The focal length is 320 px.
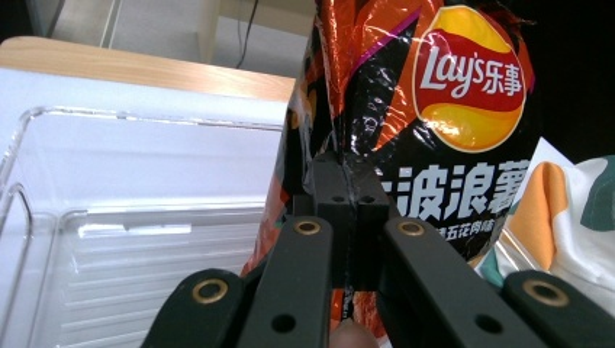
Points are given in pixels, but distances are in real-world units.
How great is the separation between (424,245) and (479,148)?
9.3 cm

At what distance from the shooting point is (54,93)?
26.3 cm

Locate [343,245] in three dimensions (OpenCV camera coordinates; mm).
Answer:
(10, 19, 85)

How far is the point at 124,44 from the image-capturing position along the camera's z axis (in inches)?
60.90

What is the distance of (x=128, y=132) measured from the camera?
26.1cm

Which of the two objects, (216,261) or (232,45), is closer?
(216,261)

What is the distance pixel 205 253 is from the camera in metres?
0.21

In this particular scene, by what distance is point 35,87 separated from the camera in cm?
26.1

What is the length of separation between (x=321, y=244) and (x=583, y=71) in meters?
1.43

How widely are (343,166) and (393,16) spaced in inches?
2.42

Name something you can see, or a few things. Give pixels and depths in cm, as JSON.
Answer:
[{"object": "bin", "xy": [109, 239], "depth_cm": 19.6}]

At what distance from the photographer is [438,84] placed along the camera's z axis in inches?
5.41

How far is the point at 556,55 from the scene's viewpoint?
1151mm

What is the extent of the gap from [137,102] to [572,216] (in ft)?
1.33

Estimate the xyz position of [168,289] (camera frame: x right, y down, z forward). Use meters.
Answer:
(-0.083, 0.069, 0.188)

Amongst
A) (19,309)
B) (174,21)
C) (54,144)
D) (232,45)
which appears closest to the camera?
(19,309)

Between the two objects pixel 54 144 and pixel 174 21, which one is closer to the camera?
pixel 54 144

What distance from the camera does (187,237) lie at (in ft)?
0.70
